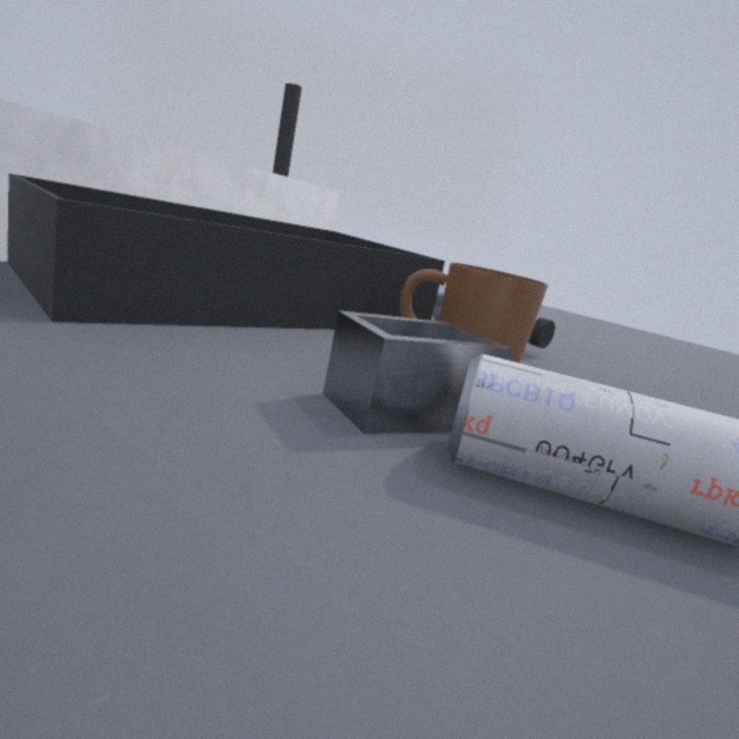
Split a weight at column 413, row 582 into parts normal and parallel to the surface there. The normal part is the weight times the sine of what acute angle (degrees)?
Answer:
90
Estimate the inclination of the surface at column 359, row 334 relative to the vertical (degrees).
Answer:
1
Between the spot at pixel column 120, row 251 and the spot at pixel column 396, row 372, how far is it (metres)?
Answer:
0.209
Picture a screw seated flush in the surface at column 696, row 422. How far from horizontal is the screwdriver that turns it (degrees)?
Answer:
65
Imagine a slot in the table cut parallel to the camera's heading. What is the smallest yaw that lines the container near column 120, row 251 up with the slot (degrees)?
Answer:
47
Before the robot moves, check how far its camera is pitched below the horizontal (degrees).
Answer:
16
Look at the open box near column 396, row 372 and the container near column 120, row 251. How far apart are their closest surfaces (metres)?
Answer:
0.140
